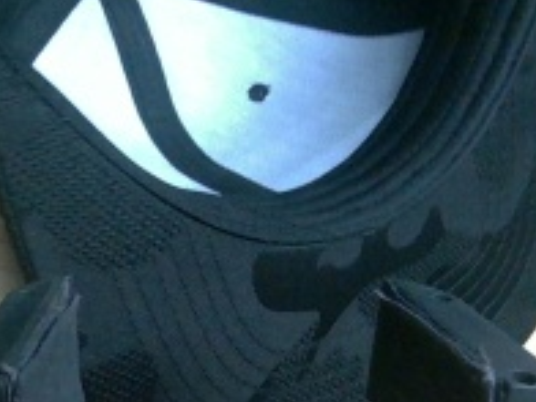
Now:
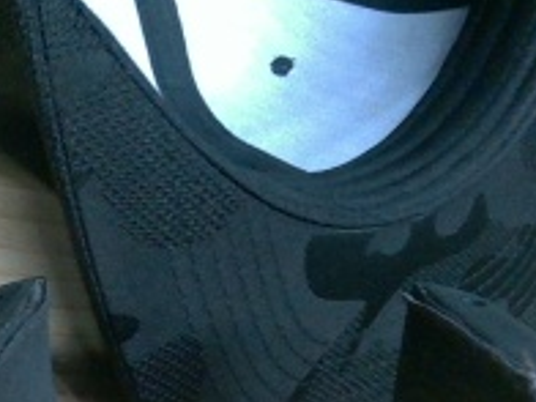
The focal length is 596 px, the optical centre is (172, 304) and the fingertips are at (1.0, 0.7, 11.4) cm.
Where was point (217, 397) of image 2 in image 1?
out of view
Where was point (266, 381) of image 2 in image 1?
[221, 389]
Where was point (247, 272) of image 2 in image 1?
[194, 289]
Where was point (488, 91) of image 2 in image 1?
[441, 108]
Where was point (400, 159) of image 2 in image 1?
[358, 177]
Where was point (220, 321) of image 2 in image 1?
[169, 334]
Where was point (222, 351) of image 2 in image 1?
[173, 362]
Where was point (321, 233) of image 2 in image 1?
[268, 251]
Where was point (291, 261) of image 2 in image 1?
[238, 277]
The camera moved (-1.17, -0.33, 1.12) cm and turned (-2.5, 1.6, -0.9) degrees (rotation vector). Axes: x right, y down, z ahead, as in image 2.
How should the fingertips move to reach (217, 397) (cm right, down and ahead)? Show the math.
Match in image 1: out of view, so can't triangulate
Estimated depth ≈ 12.6 cm
Right of the camera = (x - centre x) * depth / focal length = (217 - 172) * 12.6 / 596 = 1.0 cm
Down from the camera = (y - centre y) * depth / focal length = (397 - 304) * 12.6 / 596 = 2.0 cm
From the fingertips = (right, down, depth) - fingertips = (1.0, 2.0, 12.6) - (1.0, 0.7, 11.4) = (0.0, 1.3, 1.2) cm
If I closed now, would that point be between the fingertips? maybe
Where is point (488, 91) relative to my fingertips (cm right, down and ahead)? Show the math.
Match in image 1: (441, 108)
Lens distortion: small
Corrected for the turn = (441, 108) rotated by (2.5, -1.6, 0.9) degrees = (428, 86)
Parallax in x = 428 - 488 = -60 px
Pixels from centre = 428 - 172 = 256 px
Depth = (focal length * move right - pixels from centre * move ahead) / parallax = (596 * (-1.17) - 256 * 1.12) / (-60) = (-697.32 - 286.72) / (-60) = -984.04 / (-60) = 16.4 cm
Right of the camera = (x - centre x) * depth / focal length = (488 - 172) * 16.4 / 596 = 8.7 cm
Down from the camera = (y - centre y) * depth / focal length = (91 - 304) * 16.4 / 596 = -5.9 cm
From the fingertips = (right, down, depth) - fingertips = (8.7, -5.9, 16.4) - (1.0, 0.7, 11.4) = (7.7, -6.6, 5.0) cm
If I closed now, would that point be between the fingertips? no
